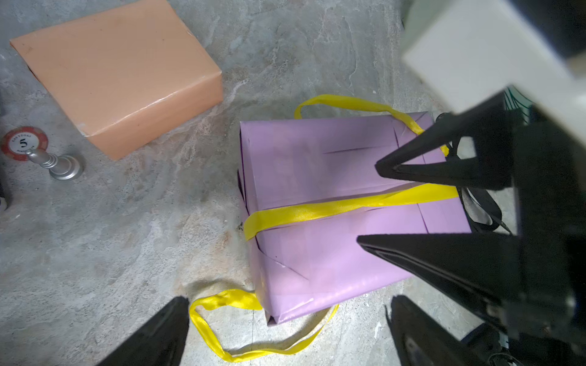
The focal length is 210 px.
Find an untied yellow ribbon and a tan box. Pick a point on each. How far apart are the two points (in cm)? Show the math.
Untied yellow ribbon: pixel (316, 212), depth ≈ 18.0 cm
Tan box: pixel (117, 73), depth ≈ 23.2 cm
Gap in the image plane ≈ 26.0 cm
Depth gap = 23.2 - 18.0 = 5.2 cm
Straight-line distance = √(gap in the image plane² + depth gap²) = √(26.0² + 5.2²) = 26.5 cm
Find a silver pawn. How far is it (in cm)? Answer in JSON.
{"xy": [60, 164], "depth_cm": 22.8}
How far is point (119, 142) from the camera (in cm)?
24.1
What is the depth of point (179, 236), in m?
0.264
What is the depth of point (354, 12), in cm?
46.1
